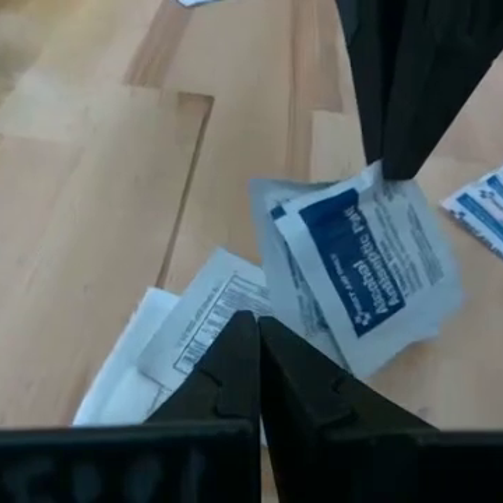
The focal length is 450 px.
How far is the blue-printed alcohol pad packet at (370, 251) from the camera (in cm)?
13.0
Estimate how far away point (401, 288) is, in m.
0.125
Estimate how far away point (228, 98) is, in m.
0.201
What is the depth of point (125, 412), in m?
0.116
